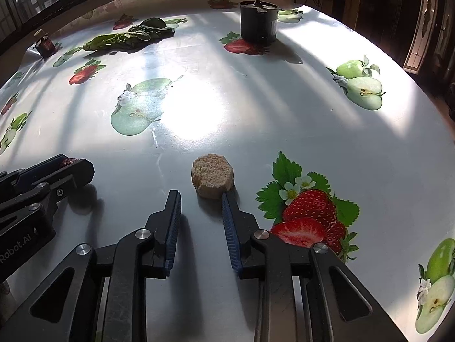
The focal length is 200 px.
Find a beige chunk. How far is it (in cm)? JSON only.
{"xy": [211, 172], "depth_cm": 12.4}
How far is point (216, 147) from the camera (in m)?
0.156
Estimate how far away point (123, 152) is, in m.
0.165
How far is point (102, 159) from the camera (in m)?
0.163
